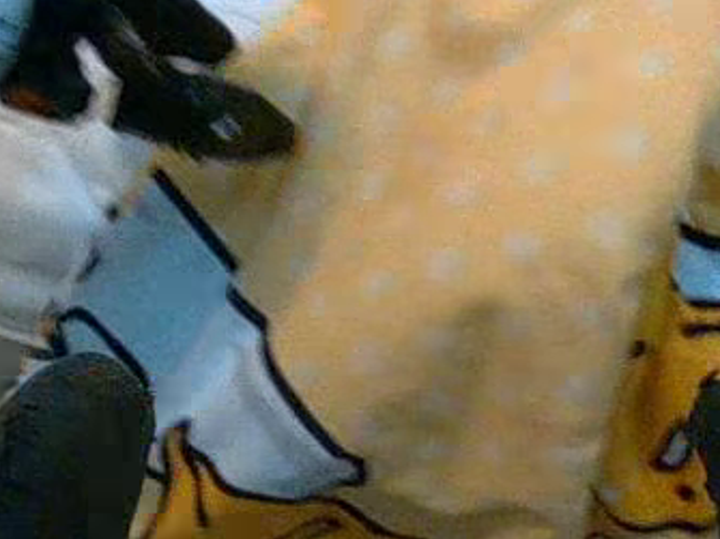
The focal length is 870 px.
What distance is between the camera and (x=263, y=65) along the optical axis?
1.087 ft

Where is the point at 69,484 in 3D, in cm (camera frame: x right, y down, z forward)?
(-2.6, 1.9, 7.5)

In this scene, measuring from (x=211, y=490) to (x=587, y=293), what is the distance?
0.563 feet

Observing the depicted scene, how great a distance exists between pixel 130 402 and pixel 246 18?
0.315 meters

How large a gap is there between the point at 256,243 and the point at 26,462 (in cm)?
27.5

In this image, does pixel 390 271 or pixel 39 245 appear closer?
pixel 390 271

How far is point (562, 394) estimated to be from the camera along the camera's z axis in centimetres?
28.5

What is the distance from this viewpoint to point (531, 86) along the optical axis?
29.2 cm

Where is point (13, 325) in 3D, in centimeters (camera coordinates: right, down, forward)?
(-16.9, 2.8, 42.2)

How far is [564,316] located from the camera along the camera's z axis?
0.275m

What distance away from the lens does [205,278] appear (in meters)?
0.356

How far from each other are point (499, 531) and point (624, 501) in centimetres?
4.9

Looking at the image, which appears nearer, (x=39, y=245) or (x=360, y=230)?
(x=360, y=230)

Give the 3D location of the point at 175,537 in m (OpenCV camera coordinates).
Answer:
(-0.078, 0.114, 0.358)

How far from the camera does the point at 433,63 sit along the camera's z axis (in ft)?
1.068

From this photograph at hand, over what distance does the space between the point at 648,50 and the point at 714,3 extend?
25 mm

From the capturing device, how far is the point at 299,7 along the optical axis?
13.54 inches

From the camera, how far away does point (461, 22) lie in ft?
1.043

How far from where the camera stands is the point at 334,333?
31.2cm

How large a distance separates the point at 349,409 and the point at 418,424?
0.025 meters
